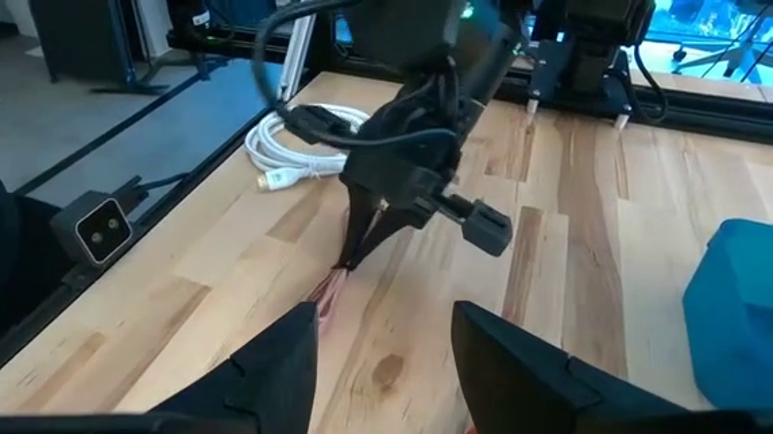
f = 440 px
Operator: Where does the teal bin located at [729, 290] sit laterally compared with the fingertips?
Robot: right by 23.3 cm
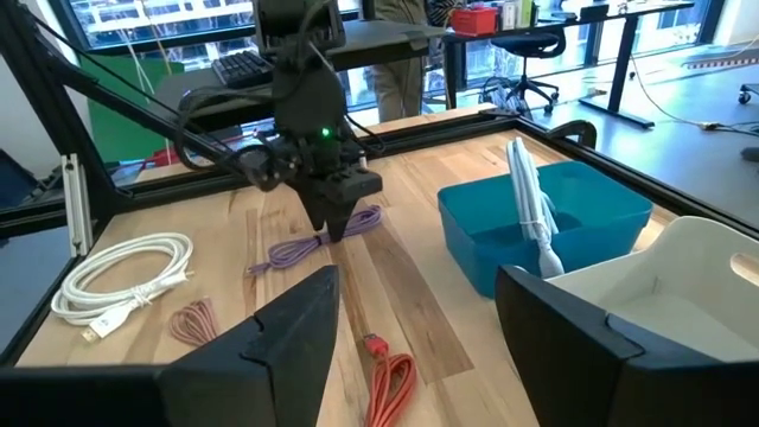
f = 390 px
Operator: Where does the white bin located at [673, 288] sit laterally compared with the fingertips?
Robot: right by 24.8 cm
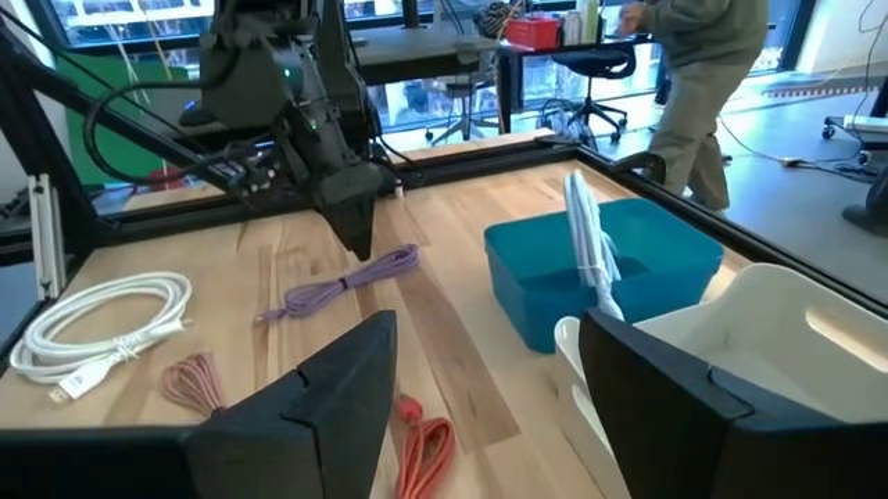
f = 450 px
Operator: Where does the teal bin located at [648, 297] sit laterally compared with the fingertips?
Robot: right by 15.1 cm
